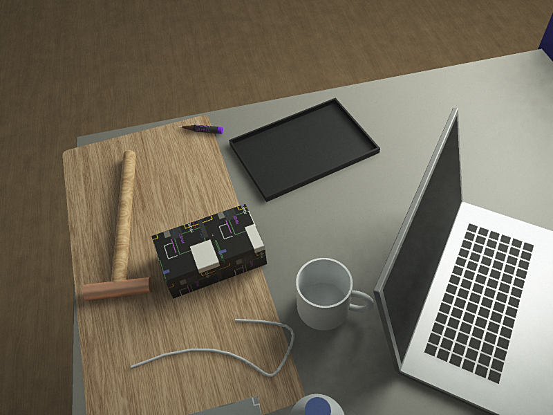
Please report the distance between the lens and the hammer at (122, 245). Give it in cm. Answer: Approximately 92.8cm.
Depth to the tray at (303, 148), please. Give it in cm. Answer: Approximately 107.5cm.
Which of the two, the mug at (327, 290) or point (399, 127), is further from the camera? Answer: Point (399, 127).
For this image, determine the depth of the box at (209, 250). Give it in cm. Answer: Approximately 86.8cm.
Can you see whether point (417, 255) or point (197, 130) is farther from the camera? Answer: Point (197, 130).
What depth would a depth sensor at the camera report for point (361, 43)? Give it in cm. Answer: Approximately 267.7cm.
